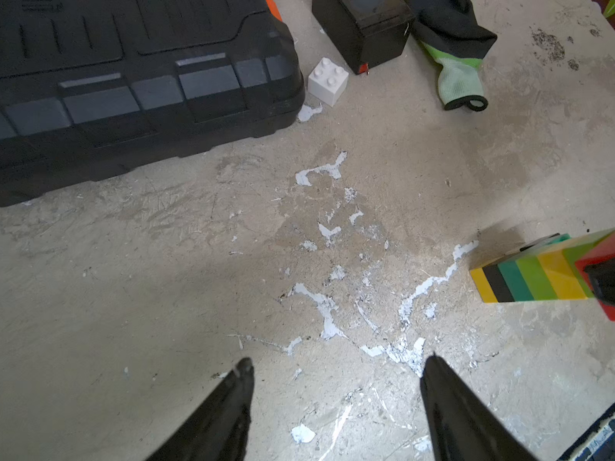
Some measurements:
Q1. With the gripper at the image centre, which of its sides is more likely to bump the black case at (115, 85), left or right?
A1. left

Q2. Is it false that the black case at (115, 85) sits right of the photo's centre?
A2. yes

